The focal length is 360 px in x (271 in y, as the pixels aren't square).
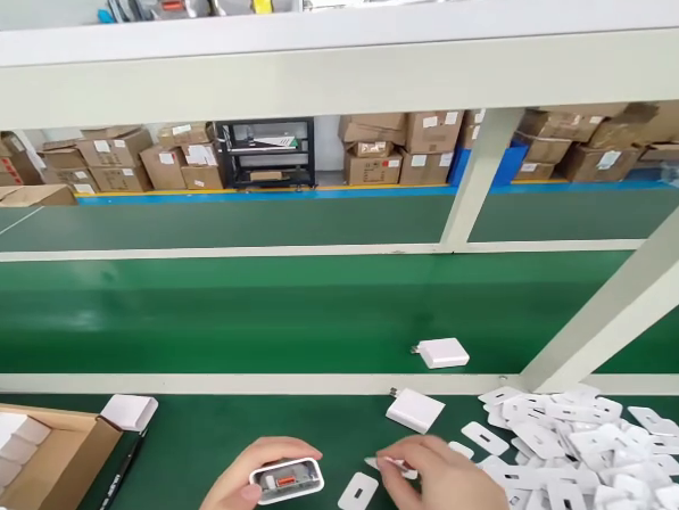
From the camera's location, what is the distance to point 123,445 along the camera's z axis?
1.173 feet

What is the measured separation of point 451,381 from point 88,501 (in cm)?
46.9

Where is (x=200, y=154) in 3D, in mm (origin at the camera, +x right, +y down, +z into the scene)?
(-1123, -1040, 3090)

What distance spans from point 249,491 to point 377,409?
24.8 cm

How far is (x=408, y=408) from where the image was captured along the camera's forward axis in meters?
0.402

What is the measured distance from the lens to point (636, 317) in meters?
0.353

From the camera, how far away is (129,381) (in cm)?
45.4

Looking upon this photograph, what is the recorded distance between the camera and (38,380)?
0.454m

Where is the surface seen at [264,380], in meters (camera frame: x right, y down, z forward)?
(-0.105, 0.235, 0.473)

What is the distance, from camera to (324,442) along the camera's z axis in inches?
14.82

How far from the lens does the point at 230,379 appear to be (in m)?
0.473

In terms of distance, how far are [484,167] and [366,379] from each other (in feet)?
1.696

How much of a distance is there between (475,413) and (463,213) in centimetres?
50.5

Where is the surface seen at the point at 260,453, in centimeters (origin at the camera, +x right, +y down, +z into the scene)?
(-5.8, 19.7, 23.4)

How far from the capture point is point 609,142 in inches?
133.60

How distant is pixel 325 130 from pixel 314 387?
306.2 centimetres

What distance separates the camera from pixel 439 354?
1.630 ft
